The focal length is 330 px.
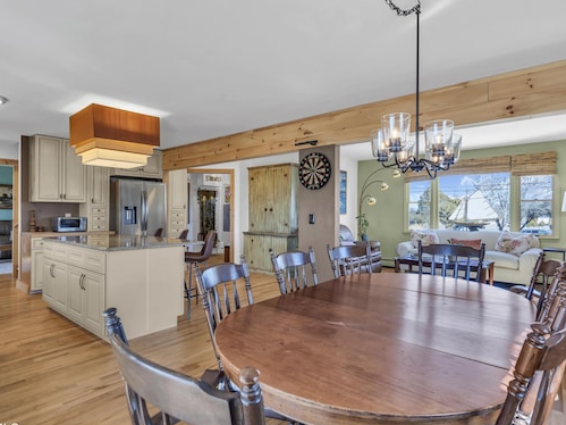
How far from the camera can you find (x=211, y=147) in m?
5.10

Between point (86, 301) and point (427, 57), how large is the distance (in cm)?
356

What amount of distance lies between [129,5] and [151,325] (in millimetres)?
2667

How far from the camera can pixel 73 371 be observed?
7.88 ft

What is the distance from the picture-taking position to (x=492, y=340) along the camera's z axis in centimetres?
127

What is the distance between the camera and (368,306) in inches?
66.7

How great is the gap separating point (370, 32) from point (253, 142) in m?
2.64

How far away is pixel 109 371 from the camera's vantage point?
95.8 inches

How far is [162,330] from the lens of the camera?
3.26 meters

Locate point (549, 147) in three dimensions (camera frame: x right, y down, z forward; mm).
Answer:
(4448, -1095, 5788)

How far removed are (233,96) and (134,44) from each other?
1.15 meters

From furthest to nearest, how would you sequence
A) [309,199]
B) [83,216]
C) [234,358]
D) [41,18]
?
[83,216] → [309,199] → [41,18] → [234,358]

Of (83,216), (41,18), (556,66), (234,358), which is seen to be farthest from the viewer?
(83,216)

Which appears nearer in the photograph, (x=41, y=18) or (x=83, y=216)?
(x=41, y=18)

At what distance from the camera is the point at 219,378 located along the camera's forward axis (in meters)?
1.29

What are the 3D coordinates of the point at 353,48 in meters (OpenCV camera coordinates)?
(0.47, -1.11, 2.28)

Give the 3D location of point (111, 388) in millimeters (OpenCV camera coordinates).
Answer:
(-1147, 1169, 2196)

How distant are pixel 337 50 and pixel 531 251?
15.9ft

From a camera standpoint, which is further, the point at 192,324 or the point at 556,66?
the point at 192,324

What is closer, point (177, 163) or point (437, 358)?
point (437, 358)

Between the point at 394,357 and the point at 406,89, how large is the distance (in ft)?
8.65

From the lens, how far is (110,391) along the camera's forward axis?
2154 mm

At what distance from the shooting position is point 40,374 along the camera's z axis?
2.34 metres
